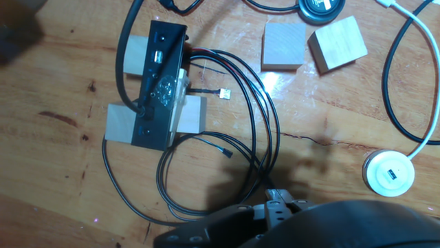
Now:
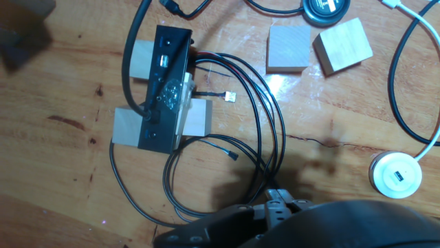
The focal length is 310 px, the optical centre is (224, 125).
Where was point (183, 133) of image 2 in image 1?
[178, 130]
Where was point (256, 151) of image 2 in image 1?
[250, 149]
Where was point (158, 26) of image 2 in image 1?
[152, 21]
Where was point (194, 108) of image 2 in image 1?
[189, 105]
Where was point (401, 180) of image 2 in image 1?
[394, 178]
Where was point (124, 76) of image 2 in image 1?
[117, 72]
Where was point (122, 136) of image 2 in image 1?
[115, 133]
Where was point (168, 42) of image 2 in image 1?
[162, 37]
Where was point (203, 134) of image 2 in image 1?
[197, 131]
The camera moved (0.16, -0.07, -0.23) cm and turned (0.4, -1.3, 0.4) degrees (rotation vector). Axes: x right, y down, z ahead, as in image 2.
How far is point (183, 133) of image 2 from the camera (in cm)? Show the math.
Match in image 1: (178, 130)
Lens distortion: small
Without the rotation = (178, 130) rotated by (-0.4, 1.3, -0.4) degrees = (185, 132)
Shift in x = 185 - 183 = 2 px, too small to triangulate
Depth: about 39.8 cm
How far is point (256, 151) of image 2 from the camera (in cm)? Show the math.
Match in image 1: (250, 149)
Lens distortion: small
Without the rotation = (250, 149) rotated by (-0.4, 1.3, -0.4) degrees = (257, 151)
Shift in x = 257 - 256 = 1 px, too small to triangulate
Depth: about 43.8 cm
